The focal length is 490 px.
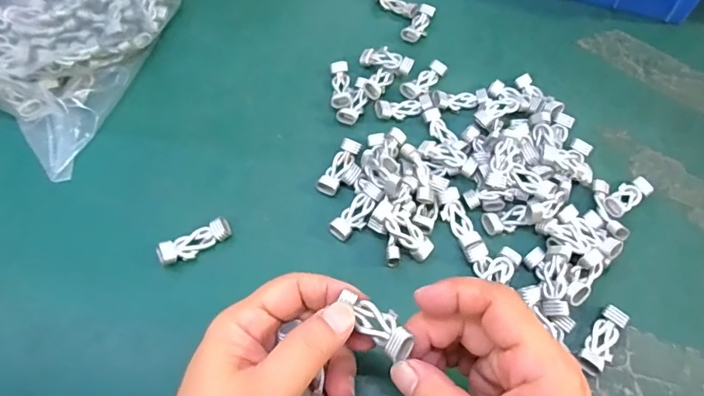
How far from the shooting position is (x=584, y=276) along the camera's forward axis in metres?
0.305

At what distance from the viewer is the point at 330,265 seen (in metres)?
0.327

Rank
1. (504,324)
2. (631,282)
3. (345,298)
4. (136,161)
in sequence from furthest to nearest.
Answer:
(136,161) → (631,282) → (345,298) → (504,324)

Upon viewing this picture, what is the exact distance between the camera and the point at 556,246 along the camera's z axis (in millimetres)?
309

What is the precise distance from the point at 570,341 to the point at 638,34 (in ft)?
0.992

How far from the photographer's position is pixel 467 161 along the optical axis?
13.33 inches

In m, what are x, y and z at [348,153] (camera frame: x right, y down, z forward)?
(-0.002, -0.033, 0.356)

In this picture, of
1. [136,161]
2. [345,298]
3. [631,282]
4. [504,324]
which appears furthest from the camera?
[136,161]

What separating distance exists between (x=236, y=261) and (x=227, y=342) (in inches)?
3.93

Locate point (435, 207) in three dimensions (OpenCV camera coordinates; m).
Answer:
(0.059, 0.006, 0.335)

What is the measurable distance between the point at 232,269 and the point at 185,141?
0.357ft

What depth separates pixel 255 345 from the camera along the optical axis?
0.789 ft

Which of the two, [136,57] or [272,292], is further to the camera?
[136,57]

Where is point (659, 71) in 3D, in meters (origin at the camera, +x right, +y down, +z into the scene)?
(0.261, -0.107, 0.387)

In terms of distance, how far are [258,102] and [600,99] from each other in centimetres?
27.4

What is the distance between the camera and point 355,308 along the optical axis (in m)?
0.247

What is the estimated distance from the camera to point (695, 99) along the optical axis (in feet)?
1.224

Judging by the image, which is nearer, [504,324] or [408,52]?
[504,324]

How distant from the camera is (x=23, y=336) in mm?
315

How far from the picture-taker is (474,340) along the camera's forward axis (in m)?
0.230

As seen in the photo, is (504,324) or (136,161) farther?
(136,161)

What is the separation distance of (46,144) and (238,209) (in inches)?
5.70

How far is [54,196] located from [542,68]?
0.383 metres
